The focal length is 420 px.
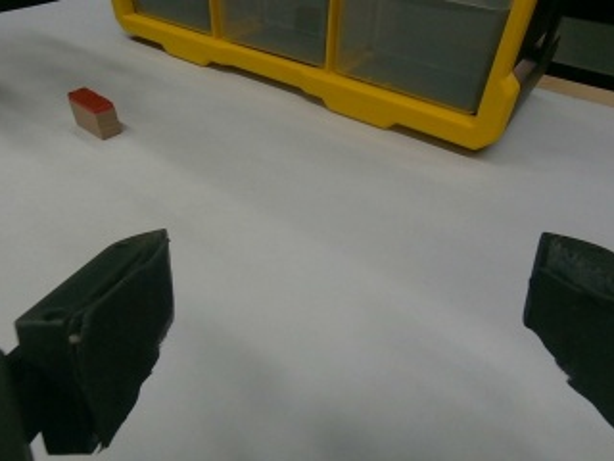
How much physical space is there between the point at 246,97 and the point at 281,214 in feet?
0.504

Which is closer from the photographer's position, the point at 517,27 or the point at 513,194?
the point at 517,27

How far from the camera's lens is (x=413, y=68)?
28.3 cm

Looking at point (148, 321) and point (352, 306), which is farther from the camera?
point (352, 306)

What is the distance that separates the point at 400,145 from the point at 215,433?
8.83 inches

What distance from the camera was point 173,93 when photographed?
13.71 inches

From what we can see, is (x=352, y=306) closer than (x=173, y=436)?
No

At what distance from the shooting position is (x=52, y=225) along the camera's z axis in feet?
0.736

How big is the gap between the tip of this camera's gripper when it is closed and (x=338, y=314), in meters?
0.081

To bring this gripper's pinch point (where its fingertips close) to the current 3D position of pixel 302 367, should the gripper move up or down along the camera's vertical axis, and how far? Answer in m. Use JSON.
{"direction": "down", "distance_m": 0.047}

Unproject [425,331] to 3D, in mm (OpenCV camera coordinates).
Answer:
(52, 44, 182)

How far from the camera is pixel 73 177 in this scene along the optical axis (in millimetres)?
257

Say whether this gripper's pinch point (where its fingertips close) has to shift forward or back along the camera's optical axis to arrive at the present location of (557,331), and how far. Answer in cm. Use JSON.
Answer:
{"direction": "back", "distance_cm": 3.0}

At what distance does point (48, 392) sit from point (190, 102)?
30.9 centimetres

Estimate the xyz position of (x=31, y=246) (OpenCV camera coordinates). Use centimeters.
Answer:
(-14.1, 0.8, 21.2)

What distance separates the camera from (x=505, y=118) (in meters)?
0.261

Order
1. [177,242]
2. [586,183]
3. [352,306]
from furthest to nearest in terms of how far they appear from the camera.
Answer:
[586,183] > [177,242] > [352,306]

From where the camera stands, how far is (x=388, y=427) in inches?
5.93

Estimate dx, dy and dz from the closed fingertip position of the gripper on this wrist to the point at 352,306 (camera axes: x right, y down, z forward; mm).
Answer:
(12, 26, 79)

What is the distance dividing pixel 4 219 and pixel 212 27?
238 millimetres

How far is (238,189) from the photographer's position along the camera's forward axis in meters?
0.253

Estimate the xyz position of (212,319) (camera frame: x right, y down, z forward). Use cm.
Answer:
(-4.2, 3.9, 18.3)

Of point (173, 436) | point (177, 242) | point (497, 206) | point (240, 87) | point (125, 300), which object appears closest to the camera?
point (125, 300)

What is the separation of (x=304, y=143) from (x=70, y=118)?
0.587ft

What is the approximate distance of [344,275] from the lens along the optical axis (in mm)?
205

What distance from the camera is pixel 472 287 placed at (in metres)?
0.202

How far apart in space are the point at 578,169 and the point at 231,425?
0.898ft
